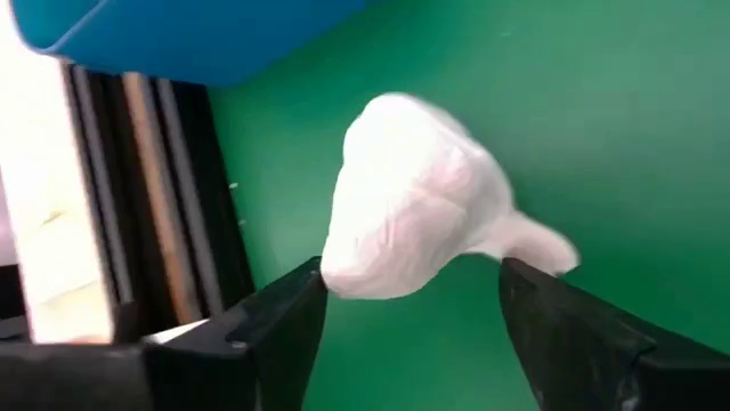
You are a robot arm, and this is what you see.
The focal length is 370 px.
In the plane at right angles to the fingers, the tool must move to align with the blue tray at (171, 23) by 7 cm left and 7 cm up.
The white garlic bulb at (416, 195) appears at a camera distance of 10 cm.
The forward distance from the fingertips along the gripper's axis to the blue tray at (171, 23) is 3 cm.
